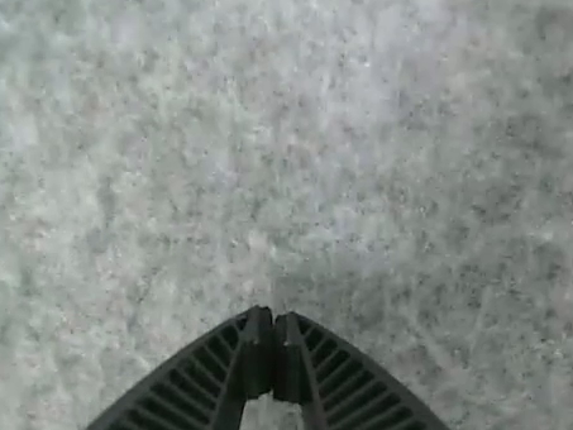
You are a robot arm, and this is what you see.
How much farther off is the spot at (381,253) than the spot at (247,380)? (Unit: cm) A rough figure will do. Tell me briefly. 2 centimetres more distance.
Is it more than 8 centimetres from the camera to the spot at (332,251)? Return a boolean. true
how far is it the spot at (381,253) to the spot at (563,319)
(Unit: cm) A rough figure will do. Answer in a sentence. It's about 5 centimetres.
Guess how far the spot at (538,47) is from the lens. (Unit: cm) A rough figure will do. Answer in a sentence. The spot at (538,47) sits about 14 centimetres away.
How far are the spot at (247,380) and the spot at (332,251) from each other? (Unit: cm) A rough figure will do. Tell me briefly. Just about 4 centimetres.
